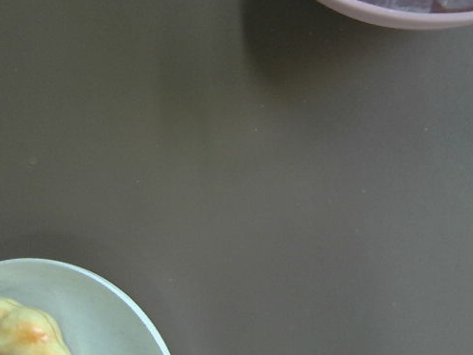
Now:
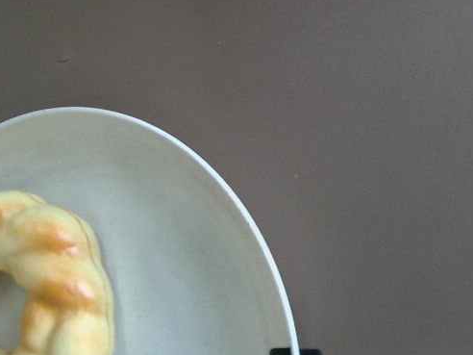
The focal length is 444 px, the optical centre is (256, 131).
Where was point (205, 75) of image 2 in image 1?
[128, 201]
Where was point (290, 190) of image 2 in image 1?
[169, 286]
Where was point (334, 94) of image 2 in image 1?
[205, 233]
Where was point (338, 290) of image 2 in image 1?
[187, 351]
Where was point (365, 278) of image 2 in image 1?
[203, 347]
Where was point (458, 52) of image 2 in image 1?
[280, 224]
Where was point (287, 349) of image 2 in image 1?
out of view
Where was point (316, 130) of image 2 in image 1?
[191, 253]
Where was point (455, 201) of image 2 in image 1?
[260, 312]
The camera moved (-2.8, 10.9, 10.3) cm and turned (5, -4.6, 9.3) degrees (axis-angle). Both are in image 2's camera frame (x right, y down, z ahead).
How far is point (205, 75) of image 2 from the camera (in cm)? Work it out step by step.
Same point in image 1: (128, 201)
Lens distortion: small
Corrected for the turn = (128, 201) rotated by (-5, 4.6, -9.3) degrees = (180, 257)
Parallax in y = 257 - 75 = 182 px
Pixels from centre = 257 - 131 = 126 px
Depth = (focal length * move down - pixels from centre * move ahead) / parallax = (444 * 10.9 - 126 * 10.3) / 182 = (4839.6 - 1297.8) / 182 = 3541.8 / 182 = 19.5 cm
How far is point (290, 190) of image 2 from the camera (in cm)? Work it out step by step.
Same point in image 1: (169, 286)
Lens distortion: small
Corrected for the turn = (169, 286) rotated by (-5, 4.6, -9.3) degrees = (233, 339)
Parallax in y = 339 - 190 = 149 px
Pixels from centre = 339 - 131 = 208 px
Depth = (focal length * move down - pixels from centre * move ahead) / parallax = (444 * 10.9 - 208 * 10.3) / 149 = (4839.6 - 2142.4) / 149 = 2697.2 / 149 = 18.1 cm
